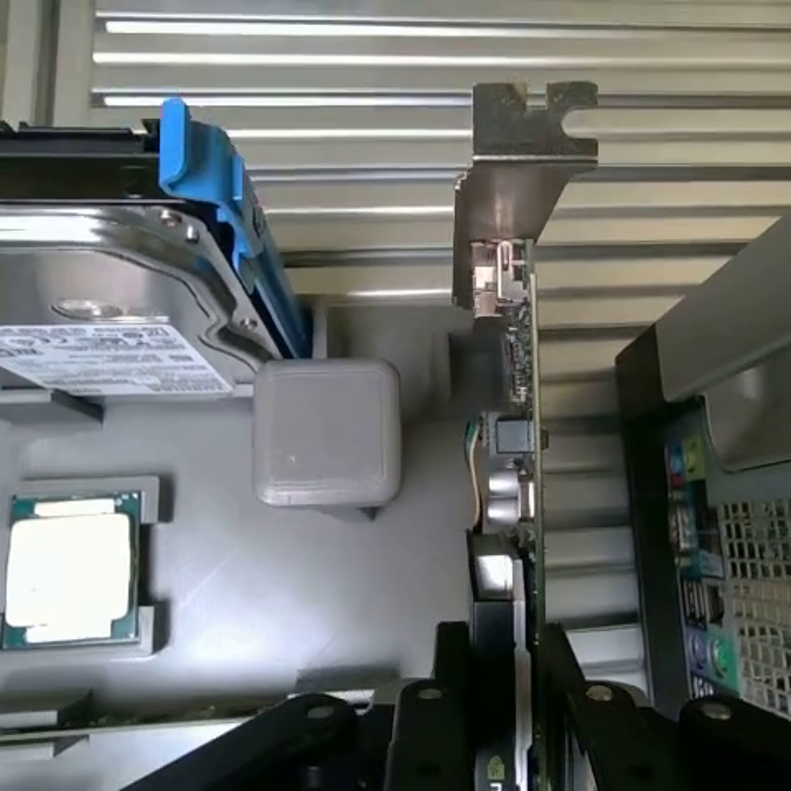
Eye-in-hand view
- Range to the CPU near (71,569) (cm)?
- 22.9 cm
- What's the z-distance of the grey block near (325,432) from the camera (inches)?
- 4.9 in
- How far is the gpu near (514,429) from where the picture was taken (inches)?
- 5.4 in
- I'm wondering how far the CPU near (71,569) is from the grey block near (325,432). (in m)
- 0.163 m
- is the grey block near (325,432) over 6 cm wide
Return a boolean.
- false
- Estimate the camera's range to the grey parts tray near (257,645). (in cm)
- 24.4 cm
